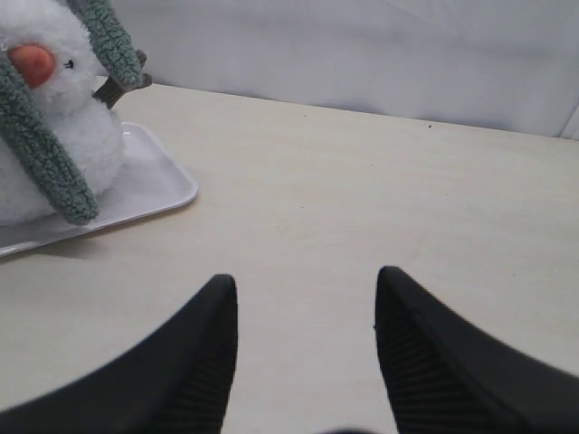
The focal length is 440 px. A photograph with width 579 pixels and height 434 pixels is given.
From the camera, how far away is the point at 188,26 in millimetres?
657

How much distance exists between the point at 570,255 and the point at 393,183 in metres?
0.189

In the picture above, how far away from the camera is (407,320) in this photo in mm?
91

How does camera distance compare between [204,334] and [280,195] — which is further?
[280,195]

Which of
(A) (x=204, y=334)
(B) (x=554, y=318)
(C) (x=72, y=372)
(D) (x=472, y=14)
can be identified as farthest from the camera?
(D) (x=472, y=14)

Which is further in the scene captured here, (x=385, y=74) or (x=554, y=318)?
(x=385, y=74)

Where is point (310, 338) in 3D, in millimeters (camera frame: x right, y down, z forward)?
(16, 103, 329)

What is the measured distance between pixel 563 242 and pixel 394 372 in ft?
1.445

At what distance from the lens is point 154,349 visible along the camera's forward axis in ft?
0.257

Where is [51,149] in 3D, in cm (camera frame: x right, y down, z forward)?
(-17.1, -3.6, 32.5)

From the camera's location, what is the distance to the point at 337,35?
640 mm

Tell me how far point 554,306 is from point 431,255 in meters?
0.106

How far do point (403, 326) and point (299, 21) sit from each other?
0.609 metres

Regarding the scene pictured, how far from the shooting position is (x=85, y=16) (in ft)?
1.110

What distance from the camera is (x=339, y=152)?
0.577 m

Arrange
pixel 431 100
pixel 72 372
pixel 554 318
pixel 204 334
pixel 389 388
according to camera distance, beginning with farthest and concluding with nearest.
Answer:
pixel 431 100 → pixel 554 318 → pixel 72 372 → pixel 389 388 → pixel 204 334

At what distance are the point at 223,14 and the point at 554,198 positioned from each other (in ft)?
1.630

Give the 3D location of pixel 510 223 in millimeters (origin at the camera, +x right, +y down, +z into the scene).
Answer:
(236, 27, 479)

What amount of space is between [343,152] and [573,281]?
0.286 meters

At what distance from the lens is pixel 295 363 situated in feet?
1.020

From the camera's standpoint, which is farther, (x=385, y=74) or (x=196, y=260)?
(x=385, y=74)

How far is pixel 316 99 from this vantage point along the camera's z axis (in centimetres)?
69.6

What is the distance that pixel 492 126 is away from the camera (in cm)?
69.0
